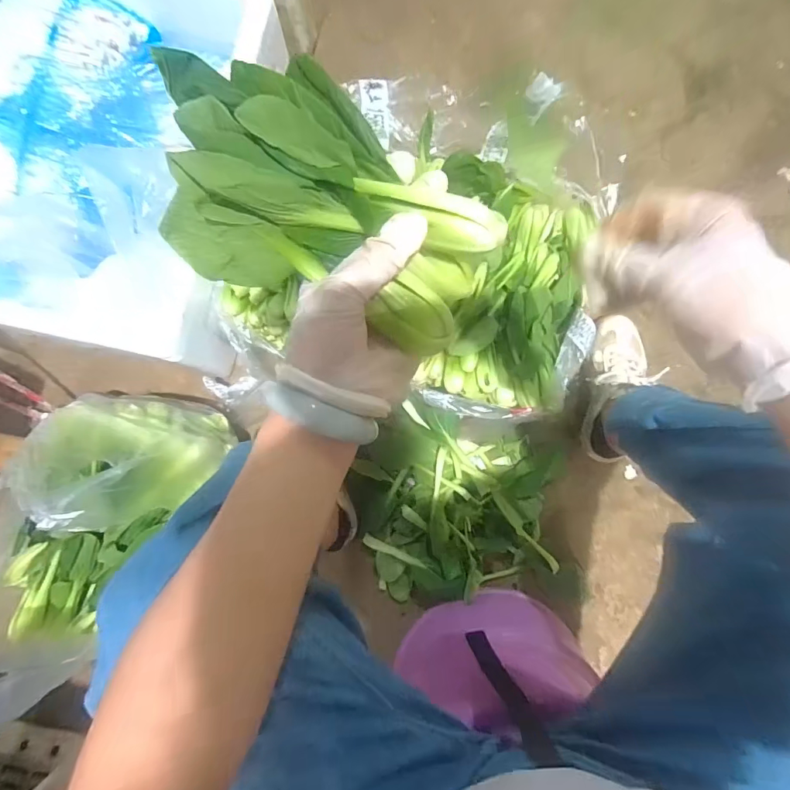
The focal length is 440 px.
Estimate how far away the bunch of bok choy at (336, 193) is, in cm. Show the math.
Opposite edges: (174, 117), (505, 240)
Actual size ≈ 18.3 cm
Apparent size = √((505 − 174)² + (240 − 117)²) = 353 px
Depth = focal length × actual size / apparent size = 440 × 18.3 / 353 = 22.8 cm
